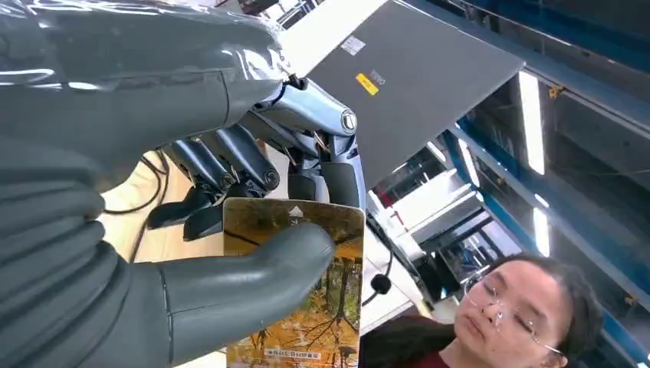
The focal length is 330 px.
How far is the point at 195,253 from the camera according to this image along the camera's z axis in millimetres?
503

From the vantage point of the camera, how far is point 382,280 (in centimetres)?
39.2
